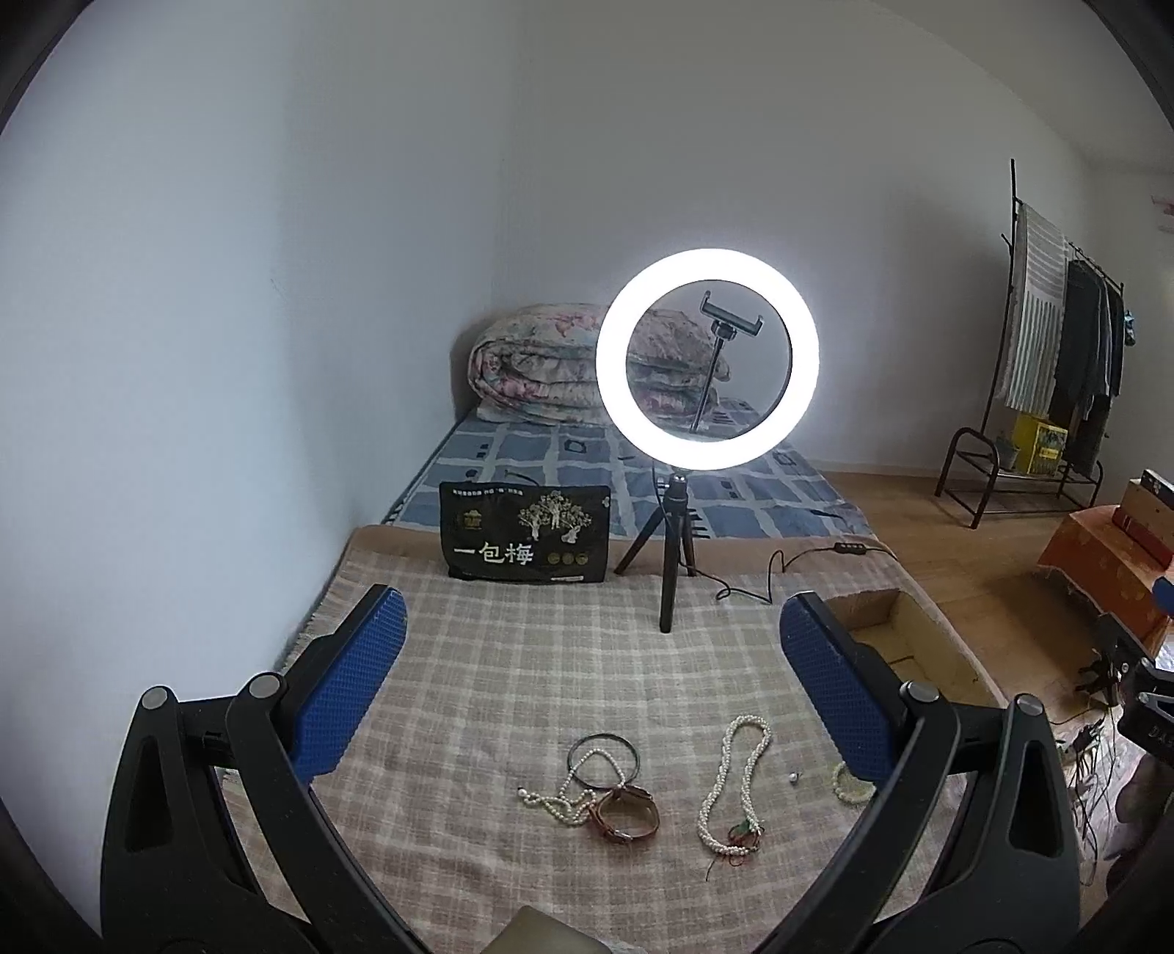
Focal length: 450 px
Prompt: How long is the black bag at (499, 531), as best you can tell in centimeters?
Response: My estimate is 23.7 cm.

Prompt: Do you think the plaid blanket at (503, 674) or the black bag at (499, 531) is closer to the camera?
Response: The plaid blanket is nearer the lens.

Prompt: What distance is the tripod at (674, 505) from the camera at in centimeters?
Response: 57.5 cm or so.

